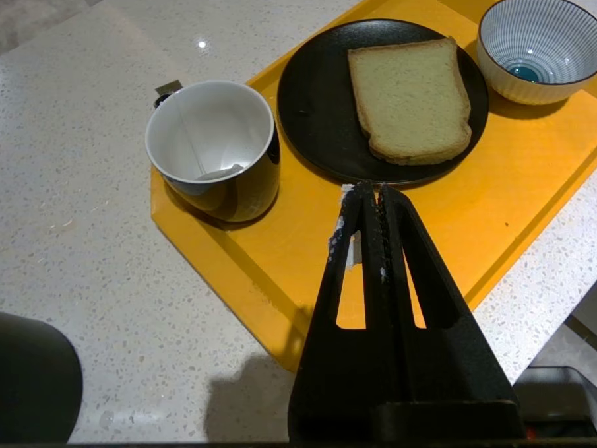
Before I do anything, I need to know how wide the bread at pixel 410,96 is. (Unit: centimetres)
Something like 10.3 centimetres.
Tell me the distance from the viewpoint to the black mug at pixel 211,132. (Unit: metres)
Somewhere near 0.348 metres.
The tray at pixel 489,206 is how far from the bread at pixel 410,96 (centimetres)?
That's roughly 12.7 centimetres.
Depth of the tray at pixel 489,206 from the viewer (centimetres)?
The camera is 37.8 centimetres from the tray at pixel 489,206.
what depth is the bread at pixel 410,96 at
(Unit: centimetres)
40.5 centimetres from the camera.
